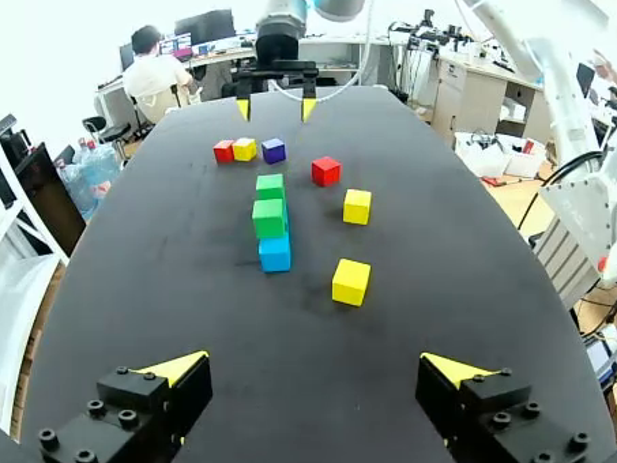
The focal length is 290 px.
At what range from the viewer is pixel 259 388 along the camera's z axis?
0.712ft

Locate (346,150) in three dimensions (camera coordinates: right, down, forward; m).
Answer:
(0.068, -0.148, 0.504)

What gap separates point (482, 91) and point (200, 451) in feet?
7.52

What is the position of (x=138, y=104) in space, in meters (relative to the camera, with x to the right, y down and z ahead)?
(-1.316, -1.015, 1.788)

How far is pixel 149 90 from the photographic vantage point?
170.5cm

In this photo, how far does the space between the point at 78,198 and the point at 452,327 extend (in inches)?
92.12

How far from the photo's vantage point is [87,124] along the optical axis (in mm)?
1689

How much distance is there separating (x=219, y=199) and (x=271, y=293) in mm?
190

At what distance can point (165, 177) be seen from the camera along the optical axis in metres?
0.48

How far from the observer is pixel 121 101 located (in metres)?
2.32

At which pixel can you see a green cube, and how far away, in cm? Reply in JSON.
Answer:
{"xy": [269, 218], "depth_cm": 28.8}

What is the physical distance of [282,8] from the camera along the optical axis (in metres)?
0.40

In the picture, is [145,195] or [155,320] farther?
[145,195]

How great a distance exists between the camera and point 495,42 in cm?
198.6

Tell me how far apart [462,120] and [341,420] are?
2144 millimetres

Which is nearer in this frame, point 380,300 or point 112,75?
point 380,300

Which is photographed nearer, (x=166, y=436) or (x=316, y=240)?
(x=166, y=436)

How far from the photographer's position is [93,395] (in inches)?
7.75
